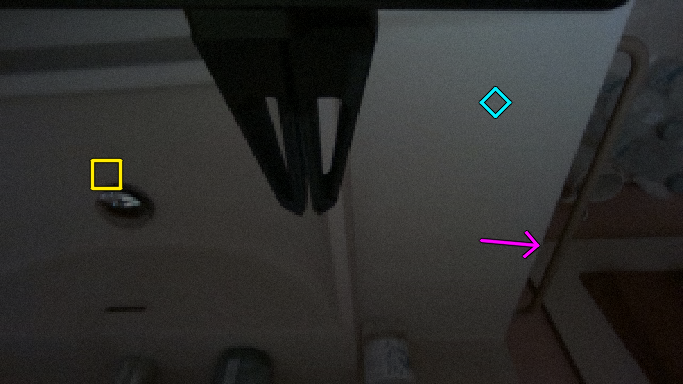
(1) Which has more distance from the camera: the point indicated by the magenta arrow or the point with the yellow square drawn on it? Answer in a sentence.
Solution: The point with the yellow square drawn on it is the farther one.
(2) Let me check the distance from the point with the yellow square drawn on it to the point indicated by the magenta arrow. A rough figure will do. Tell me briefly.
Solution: Around 53 cm.
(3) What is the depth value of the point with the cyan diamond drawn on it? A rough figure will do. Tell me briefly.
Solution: 28 cm or so.
